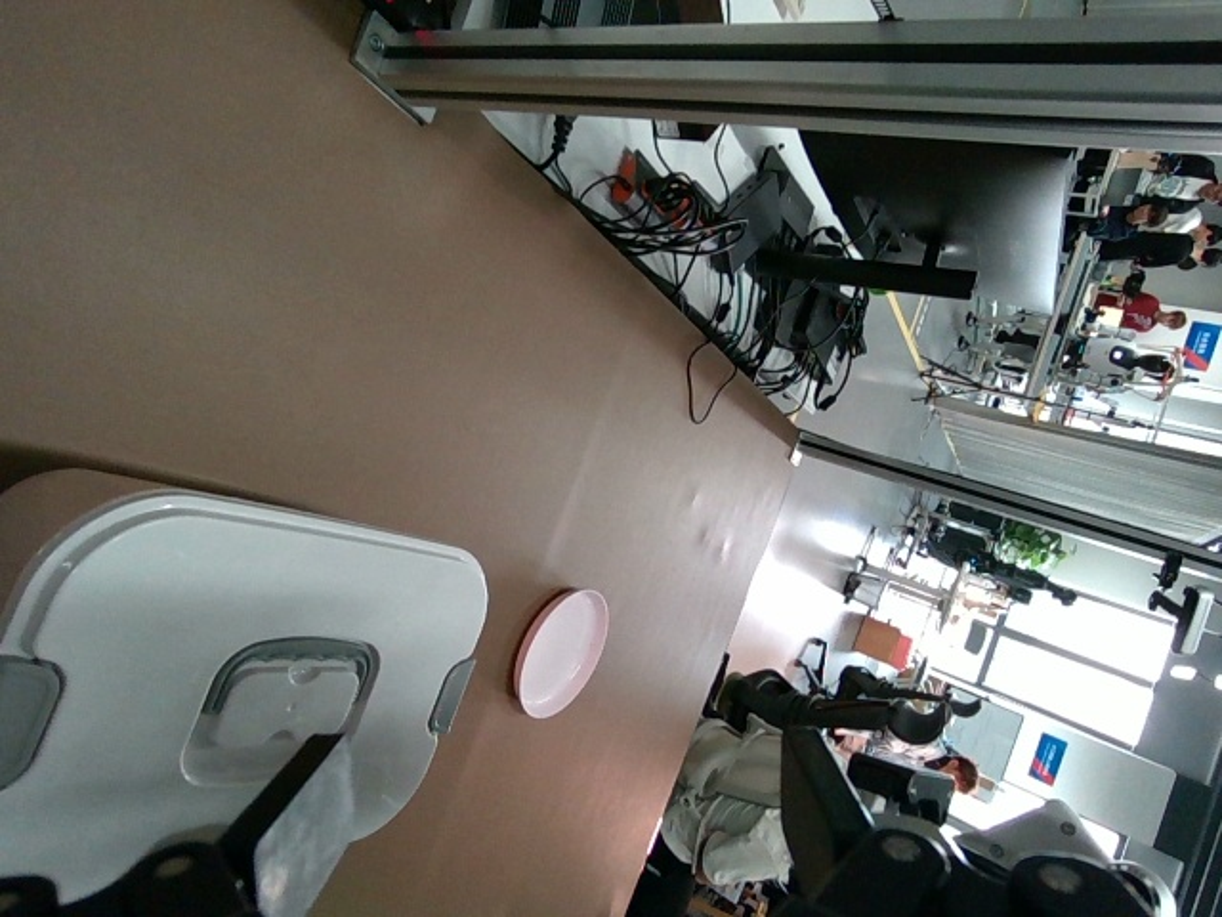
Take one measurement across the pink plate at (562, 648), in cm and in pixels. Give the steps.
Actual size: about 17.8 cm
Edges: (529, 713), (590, 591)
Apparent size = sqrt((590 - 529)^2 + (713 - 591)^2) = 136 px
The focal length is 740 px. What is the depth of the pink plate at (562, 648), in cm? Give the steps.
Depth = focal length * actual size / apparent size = 740 * 17.8 / 136 = 96.9 cm
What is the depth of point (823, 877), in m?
0.12
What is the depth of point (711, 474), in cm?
128.1
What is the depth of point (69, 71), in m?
0.41
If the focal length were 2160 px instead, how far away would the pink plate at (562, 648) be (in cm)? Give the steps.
Depth = focal length * actual size / apparent size = 2160 * 17.8 / 136 = 282.7 cm
